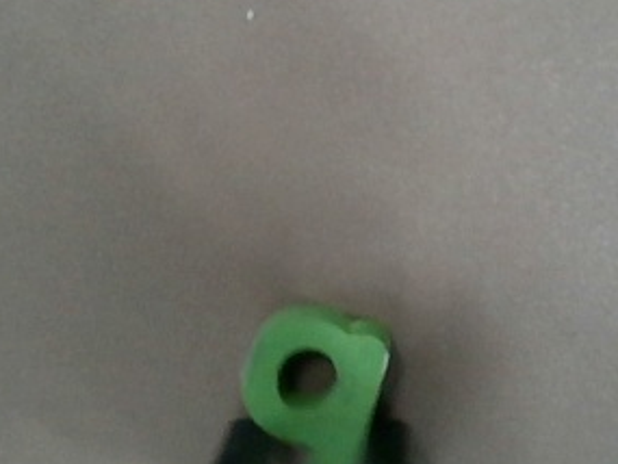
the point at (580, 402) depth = 150 millimeters
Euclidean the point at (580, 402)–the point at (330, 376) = 45 millimeters
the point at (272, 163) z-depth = 145 millimeters
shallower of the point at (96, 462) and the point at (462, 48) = The point at (462, 48)
